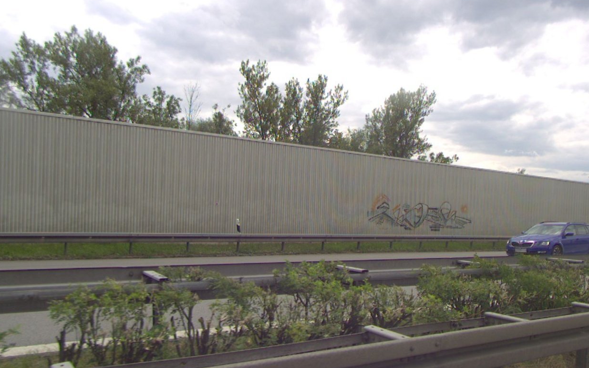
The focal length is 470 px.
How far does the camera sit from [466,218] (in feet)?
90.8

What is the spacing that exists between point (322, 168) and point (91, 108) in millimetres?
23907

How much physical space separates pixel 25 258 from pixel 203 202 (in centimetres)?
694

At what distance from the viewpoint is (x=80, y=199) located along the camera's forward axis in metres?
16.0

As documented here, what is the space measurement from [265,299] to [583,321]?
2672mm

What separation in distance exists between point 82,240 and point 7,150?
3580 millimetres

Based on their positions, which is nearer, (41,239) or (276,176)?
(41,239)

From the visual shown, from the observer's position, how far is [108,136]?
654 inches

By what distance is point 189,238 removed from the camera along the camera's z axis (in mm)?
16307

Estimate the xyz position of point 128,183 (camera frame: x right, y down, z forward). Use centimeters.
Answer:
(-603, -1, 1694)

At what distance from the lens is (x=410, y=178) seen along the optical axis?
25.1 meters

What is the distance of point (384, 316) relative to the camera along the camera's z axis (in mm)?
4072

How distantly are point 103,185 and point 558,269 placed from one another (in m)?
14.7

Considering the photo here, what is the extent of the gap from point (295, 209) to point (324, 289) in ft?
56.7

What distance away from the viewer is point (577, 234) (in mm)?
18274

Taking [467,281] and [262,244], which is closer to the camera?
[467,281]

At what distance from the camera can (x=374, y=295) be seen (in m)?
3.85

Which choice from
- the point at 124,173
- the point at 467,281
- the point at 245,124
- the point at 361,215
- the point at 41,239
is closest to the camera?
the point at 467,281

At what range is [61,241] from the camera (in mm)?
14266

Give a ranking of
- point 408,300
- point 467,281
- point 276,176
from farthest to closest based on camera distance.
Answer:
point 276,176 > point 467,281 > point 408,300

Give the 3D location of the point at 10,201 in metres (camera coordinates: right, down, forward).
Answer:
(-9.16, 0.54, 14.91)

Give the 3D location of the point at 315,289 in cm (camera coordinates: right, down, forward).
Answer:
(18, 84, 388)

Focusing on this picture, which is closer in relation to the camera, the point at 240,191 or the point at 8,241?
the point at 8,241
